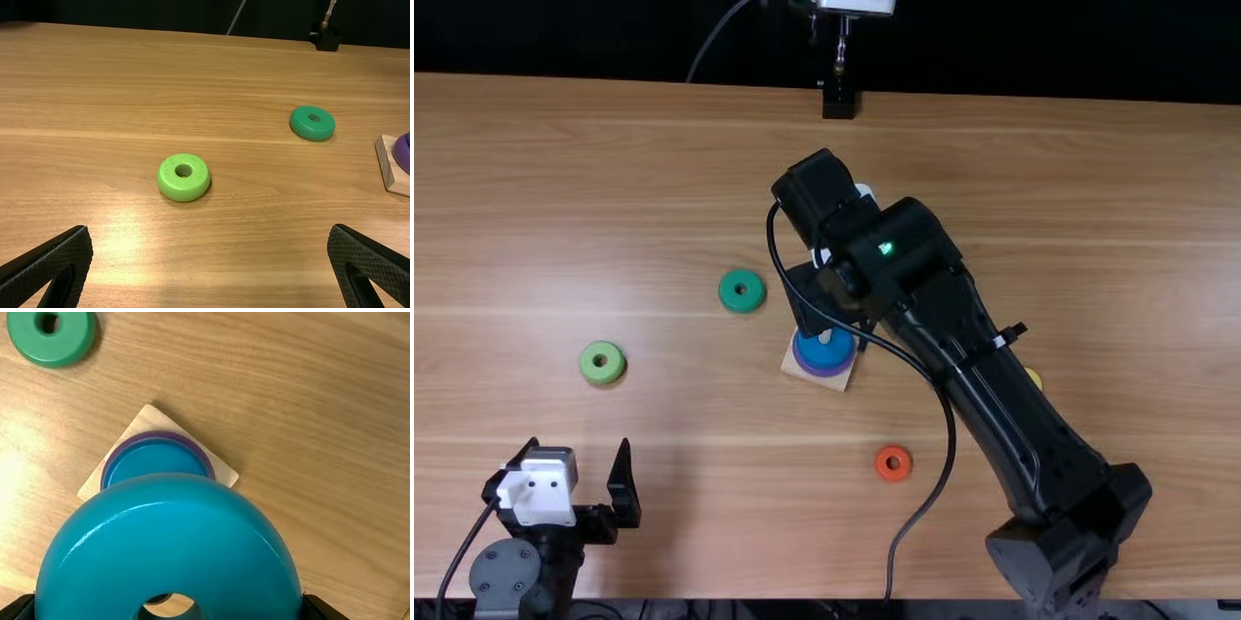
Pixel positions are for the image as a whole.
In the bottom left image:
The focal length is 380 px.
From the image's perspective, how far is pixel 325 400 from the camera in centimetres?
29.1

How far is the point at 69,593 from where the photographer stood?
0.073m

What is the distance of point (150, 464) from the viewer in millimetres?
225

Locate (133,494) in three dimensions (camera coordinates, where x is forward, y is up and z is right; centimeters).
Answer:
(7.5, -0.6, -1.5)

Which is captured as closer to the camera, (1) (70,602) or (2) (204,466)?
(1) (70,602)

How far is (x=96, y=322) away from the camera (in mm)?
263

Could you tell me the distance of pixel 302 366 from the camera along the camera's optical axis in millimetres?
286

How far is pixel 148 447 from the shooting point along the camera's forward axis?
225 mm

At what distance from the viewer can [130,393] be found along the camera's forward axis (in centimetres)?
27.2

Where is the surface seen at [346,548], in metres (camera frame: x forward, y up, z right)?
(0.309, -0.067, 0.113)

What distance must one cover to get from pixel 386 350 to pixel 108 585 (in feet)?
0.946

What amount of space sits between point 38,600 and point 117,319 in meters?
0.233

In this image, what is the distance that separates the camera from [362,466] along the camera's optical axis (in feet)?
0.989

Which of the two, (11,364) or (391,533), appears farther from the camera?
(391,533)

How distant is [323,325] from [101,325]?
0.527 feet

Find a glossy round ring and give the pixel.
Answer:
(99, 602)

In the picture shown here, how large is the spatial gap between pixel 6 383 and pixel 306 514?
247mm

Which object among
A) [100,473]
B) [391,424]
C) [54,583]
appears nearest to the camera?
[54,583]
